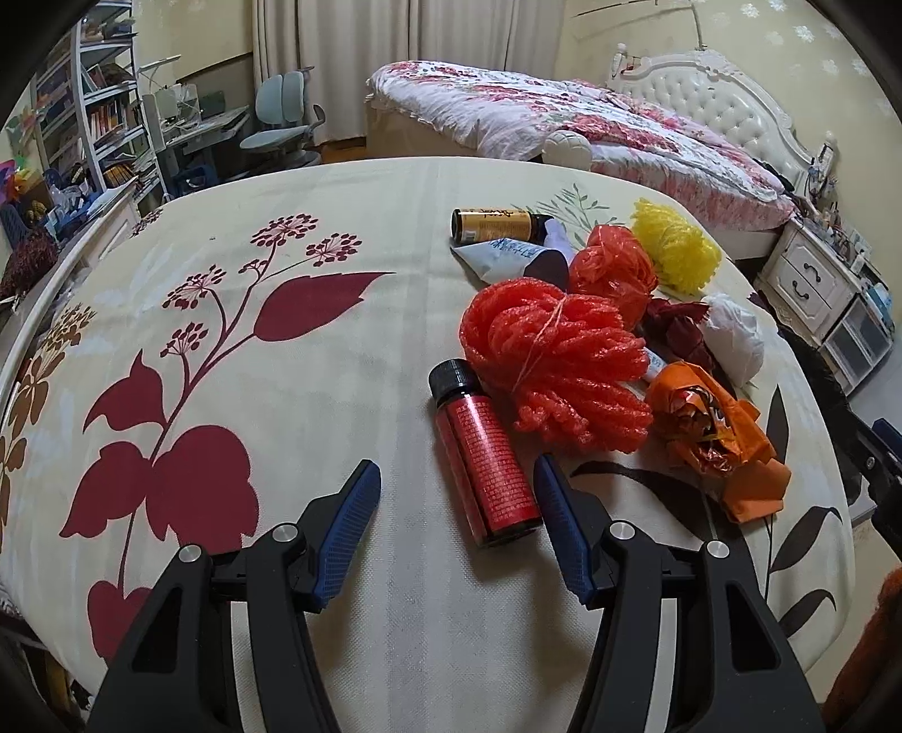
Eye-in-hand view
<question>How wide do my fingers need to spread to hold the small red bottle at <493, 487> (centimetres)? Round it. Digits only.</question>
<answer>2</answer>
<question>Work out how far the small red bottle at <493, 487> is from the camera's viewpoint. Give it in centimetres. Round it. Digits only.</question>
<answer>10</answer>
